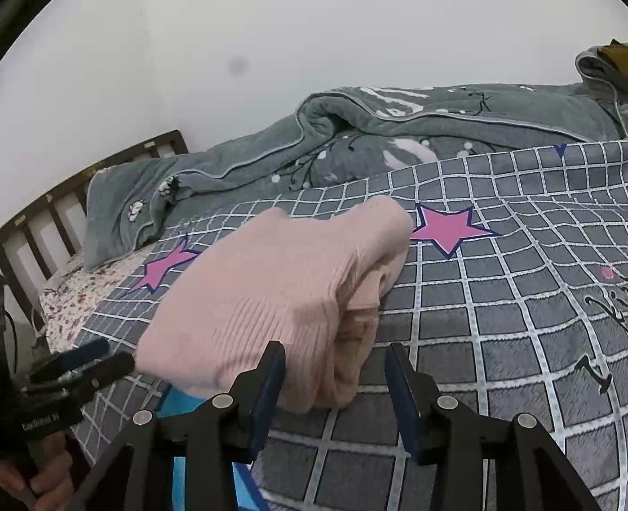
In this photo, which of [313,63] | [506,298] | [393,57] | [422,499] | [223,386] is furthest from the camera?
[313,63]

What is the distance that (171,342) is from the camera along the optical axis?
6.09 inches

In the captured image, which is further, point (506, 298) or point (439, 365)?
point (506, 298)

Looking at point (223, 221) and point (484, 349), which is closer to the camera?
point (484, 349)

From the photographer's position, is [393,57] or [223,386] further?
[393,57]

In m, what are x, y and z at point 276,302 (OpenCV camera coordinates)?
(-0.020, 0.025, 0.149)

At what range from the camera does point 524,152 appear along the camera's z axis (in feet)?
1.026

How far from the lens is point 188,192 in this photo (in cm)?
62.9

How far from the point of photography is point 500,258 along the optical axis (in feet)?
0.742

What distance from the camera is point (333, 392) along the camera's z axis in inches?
5.45

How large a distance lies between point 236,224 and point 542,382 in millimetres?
484

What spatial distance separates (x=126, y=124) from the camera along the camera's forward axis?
2.924 feet

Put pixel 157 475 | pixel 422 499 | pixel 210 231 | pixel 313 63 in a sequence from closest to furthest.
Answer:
1. pixel 157 475
2. pixel 422 499
3. pixel 210 231
4. pixel 313 63

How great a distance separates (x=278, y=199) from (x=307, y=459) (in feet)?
1.479

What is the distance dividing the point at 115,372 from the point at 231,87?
1107 mm

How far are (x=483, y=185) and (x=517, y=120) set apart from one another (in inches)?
5.98

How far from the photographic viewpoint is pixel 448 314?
187 mm

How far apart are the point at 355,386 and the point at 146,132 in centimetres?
131.3

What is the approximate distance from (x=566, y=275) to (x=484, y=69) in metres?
0.734

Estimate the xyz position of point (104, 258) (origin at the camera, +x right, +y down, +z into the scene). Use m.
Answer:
(-0.657, -0.008, 0.686)

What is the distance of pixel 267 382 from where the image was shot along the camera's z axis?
0.286 feet

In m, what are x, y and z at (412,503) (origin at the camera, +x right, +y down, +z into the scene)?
(0.044, 0.115, 0.084)

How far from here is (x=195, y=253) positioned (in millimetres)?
455
